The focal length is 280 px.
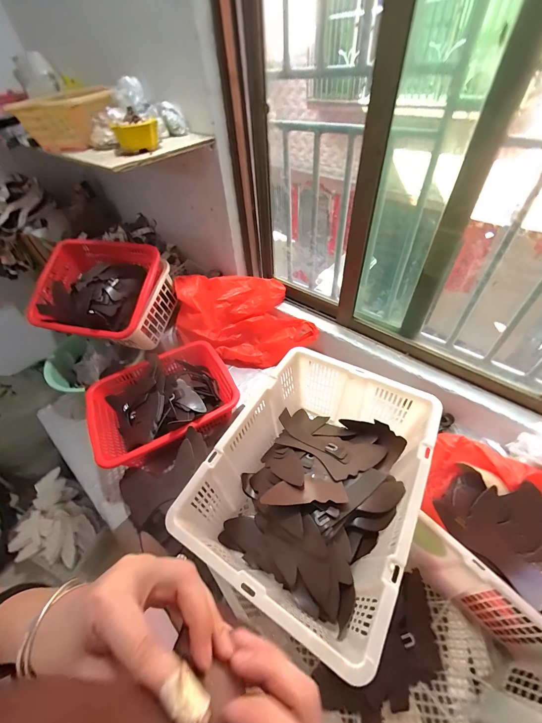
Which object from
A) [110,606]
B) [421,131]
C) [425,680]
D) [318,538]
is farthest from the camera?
[421,131]

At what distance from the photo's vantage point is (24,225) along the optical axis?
116.0 centimetres

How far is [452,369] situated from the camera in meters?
0.785

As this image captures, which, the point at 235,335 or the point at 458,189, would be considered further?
the point at 235,335

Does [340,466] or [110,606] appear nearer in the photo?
[110,606]

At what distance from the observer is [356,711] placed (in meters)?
0.473

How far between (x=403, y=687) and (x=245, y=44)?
138.8cm

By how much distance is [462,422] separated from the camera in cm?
80.4

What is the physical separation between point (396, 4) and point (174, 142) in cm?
57.1

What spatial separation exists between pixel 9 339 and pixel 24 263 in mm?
487

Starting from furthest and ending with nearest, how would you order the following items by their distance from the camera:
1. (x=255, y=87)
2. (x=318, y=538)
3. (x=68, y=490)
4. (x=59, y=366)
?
(x=68, y=490), (x=59, y=366), (x=255, y=87), (x=318, y=538)

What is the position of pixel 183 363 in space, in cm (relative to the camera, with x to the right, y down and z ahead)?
(-27.6, 0.5, 88.7)

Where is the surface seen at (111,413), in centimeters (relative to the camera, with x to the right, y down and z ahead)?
(-48.8, 16.0, 85.9)

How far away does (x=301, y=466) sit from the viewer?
51.4 cm

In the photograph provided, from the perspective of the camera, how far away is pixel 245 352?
1013mm

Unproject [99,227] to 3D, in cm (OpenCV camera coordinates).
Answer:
(-76.5, -59.7, 125.4)

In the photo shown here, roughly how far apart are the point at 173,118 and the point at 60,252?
556 millimetres

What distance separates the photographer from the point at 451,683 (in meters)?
0.490

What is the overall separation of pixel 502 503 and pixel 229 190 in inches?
42.27

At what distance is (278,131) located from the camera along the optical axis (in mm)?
769

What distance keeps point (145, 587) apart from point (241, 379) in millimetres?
788

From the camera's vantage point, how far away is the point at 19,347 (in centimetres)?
153.1

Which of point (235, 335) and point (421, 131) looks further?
point (235, 335)
